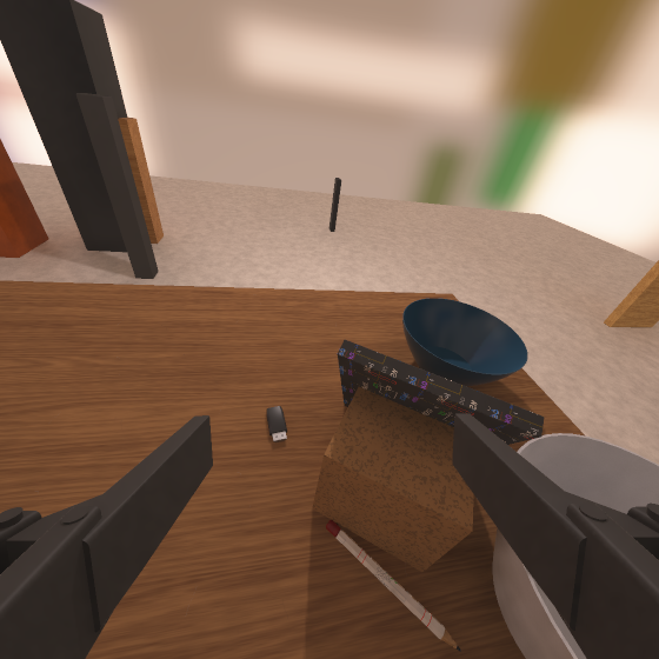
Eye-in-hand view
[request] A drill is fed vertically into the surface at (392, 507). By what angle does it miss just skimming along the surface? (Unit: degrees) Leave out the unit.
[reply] 0
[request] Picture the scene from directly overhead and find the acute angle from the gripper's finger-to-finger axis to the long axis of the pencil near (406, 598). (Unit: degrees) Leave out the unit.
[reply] 38
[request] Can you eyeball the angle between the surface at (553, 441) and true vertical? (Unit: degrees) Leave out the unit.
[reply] 19
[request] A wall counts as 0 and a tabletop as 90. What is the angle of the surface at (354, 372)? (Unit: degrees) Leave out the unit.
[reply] 27
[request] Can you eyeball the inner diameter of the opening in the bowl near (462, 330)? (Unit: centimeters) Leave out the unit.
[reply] 16.1
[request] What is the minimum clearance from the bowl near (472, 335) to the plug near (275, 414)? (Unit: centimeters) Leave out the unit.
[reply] 18.0
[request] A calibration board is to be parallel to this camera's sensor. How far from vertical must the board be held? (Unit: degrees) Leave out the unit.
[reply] 37
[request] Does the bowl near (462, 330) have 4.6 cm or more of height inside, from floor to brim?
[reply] yes
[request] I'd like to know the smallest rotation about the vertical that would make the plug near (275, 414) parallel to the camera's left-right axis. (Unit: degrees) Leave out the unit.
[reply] 72
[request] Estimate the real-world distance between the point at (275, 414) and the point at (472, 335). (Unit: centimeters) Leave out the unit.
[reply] 32.3
